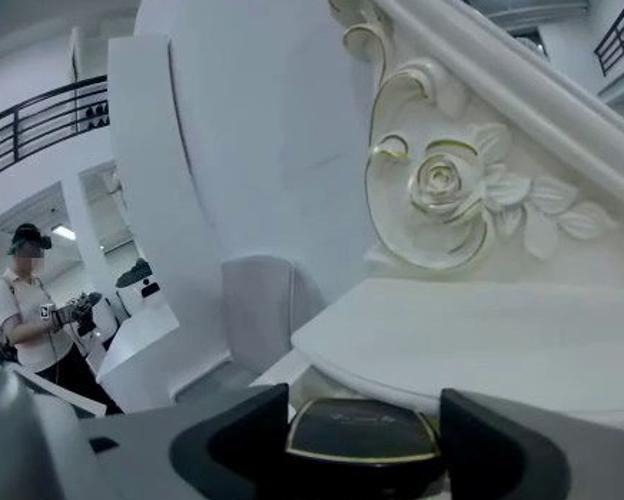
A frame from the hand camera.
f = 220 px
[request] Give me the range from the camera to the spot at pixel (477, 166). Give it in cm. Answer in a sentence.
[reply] Measured from the camera, the spot at pixel (477, 166) is 12.9 centimeters away.
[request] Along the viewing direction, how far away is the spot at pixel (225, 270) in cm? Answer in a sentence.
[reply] Measured from the camera, the spot at pixel (225, 270) is 74.1 centimeters away.
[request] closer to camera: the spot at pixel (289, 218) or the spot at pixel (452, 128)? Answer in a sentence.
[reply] Comparing how far the spot at pixel (289, 218) and the spot at pixel (452, 128) are from the camera, the nearer is the spot at pixel (452, 128).
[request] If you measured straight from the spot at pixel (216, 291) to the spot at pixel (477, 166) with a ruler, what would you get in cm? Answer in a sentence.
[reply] The spot at pixel (216, 291) and the spot at pixel (477, 166) sit about 84.1 centimeters from each other.
